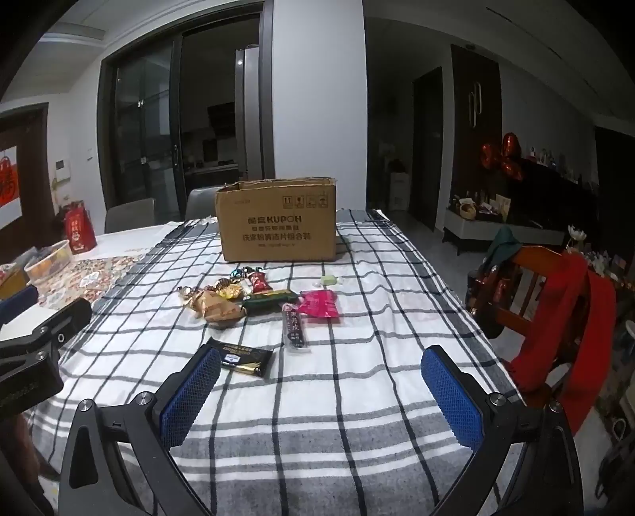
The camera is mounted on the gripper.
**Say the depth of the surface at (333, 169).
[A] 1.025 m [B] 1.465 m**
B

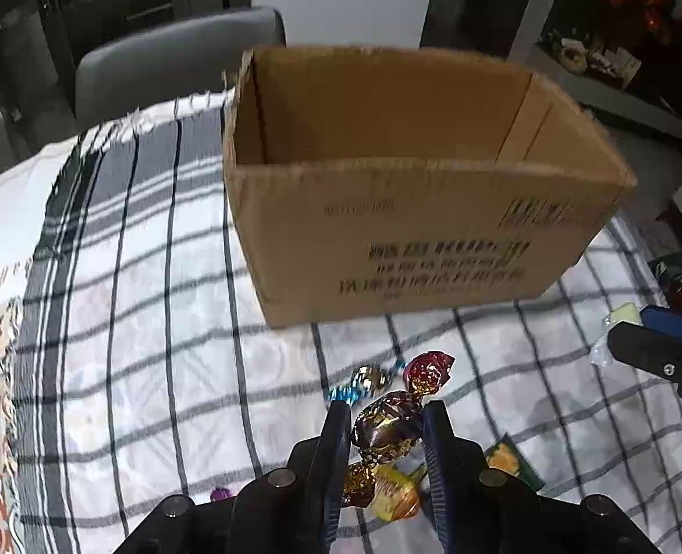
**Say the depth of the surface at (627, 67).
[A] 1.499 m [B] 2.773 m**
A

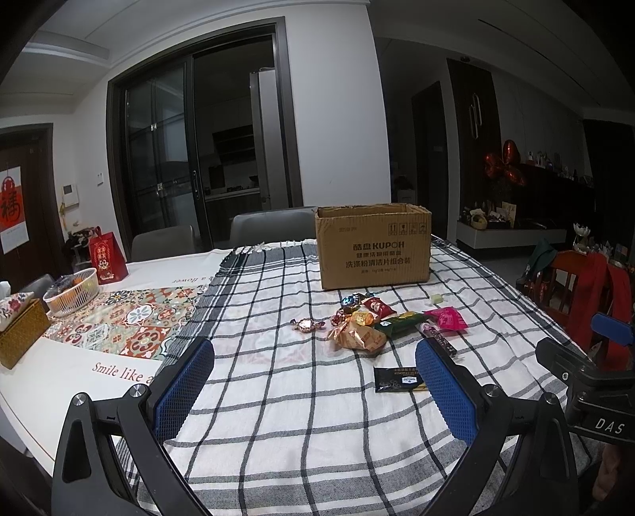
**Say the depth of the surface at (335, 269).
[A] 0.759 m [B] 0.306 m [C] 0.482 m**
C

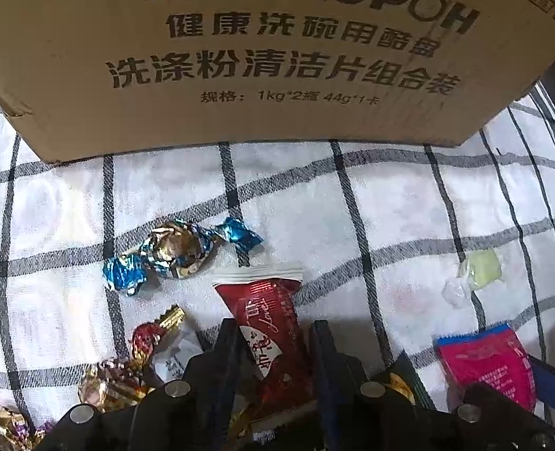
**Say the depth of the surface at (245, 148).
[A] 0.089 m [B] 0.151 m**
B

